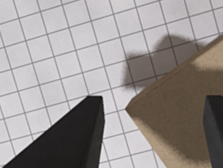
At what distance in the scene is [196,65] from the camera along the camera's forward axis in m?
0.164

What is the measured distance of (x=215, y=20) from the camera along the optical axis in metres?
0.193

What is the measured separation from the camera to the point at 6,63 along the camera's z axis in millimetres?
222

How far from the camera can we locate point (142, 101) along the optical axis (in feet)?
0.562

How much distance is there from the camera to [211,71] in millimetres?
162

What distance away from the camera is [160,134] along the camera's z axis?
0.172 metres
